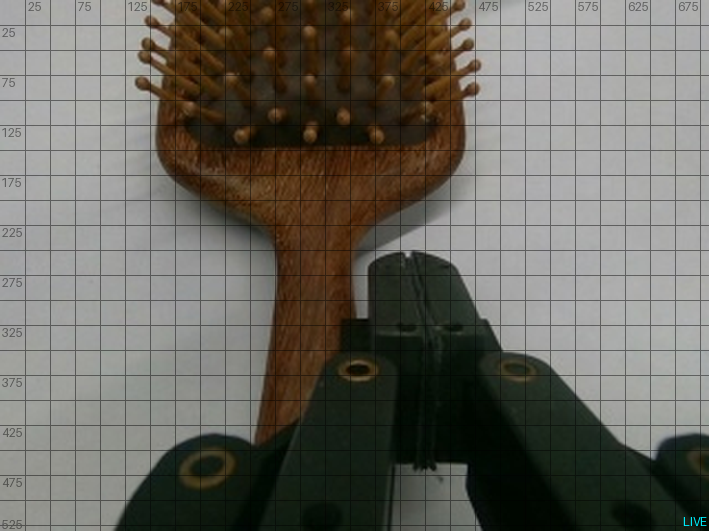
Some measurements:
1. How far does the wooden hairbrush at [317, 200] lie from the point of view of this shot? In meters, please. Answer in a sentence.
The camera is 0.102 meters from the wooden hairbrush at [317, 200].
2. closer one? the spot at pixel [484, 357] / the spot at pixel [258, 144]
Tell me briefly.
The spot at pixel [484, 357], it seems.
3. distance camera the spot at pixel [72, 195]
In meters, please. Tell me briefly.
0.132 meters or so.
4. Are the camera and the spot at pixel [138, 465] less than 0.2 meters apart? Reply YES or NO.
YES.
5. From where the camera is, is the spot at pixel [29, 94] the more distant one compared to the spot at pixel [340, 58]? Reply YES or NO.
YES.
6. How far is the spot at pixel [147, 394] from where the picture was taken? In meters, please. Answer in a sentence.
I'd say 0.109 meters.
